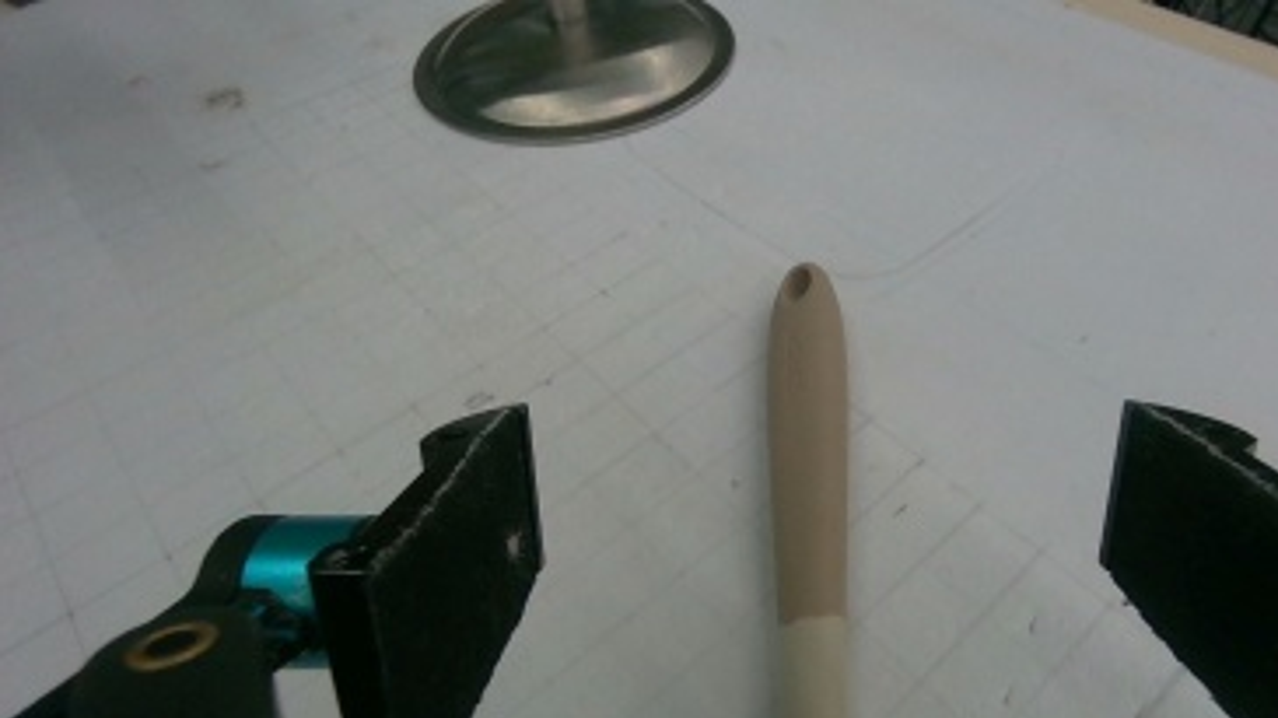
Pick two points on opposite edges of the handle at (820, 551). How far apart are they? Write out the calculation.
Physical span ~ 1.7 cm
Endpoints: (776, 552), (846, 551)
Apparent span = sqrt((846 - 776)**2 + (552 - 551)**2) = 70 px
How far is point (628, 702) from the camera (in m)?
0.173
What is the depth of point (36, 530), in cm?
20.6
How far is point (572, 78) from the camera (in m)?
0.334
